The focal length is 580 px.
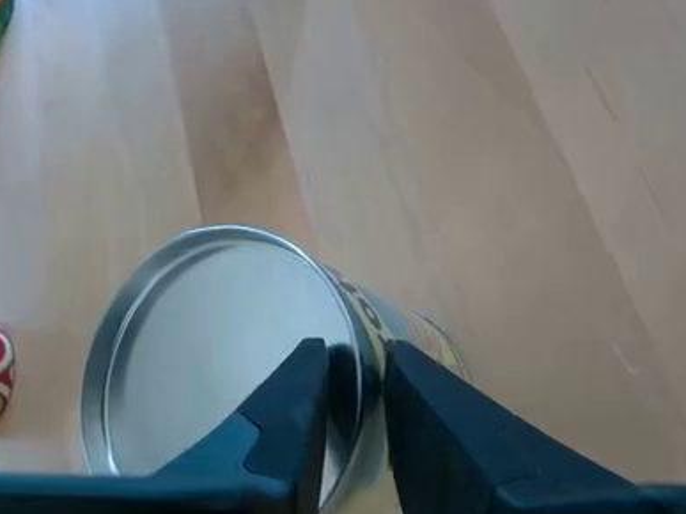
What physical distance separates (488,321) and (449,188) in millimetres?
46

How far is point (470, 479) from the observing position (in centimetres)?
6.4

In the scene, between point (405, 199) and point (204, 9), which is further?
point (204, 9)

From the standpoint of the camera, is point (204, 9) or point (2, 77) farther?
point (2, 77)

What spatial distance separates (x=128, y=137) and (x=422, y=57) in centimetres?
13.8

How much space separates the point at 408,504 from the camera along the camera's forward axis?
0.088 meters

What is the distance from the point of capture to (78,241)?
25.9cm

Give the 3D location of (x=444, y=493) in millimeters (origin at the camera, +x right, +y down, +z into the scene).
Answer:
(13, 30, 73)

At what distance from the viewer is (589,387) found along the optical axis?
0.553 ft

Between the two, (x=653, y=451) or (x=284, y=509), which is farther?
(x=653, y=451)

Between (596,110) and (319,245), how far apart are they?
0.099 metres

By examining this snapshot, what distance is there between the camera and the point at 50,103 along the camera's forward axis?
286 mm

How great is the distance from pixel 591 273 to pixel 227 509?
16.1 centimetres

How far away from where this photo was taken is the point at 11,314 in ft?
0.876

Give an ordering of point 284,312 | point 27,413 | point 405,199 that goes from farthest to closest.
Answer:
point 27,413 > point 405,199 > point 284,312

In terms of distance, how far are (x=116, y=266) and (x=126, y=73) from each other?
9.4 centimetres

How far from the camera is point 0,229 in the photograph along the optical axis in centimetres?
28.2

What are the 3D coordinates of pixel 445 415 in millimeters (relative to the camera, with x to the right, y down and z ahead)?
(13, 20, 74)

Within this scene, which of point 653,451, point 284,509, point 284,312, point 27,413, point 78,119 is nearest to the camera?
point 284,509

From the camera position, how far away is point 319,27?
9.01 inches

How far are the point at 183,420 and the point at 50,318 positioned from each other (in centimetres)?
17.7

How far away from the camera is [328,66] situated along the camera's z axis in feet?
0.734

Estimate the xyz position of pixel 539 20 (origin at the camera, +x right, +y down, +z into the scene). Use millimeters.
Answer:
(64, -78, 195)
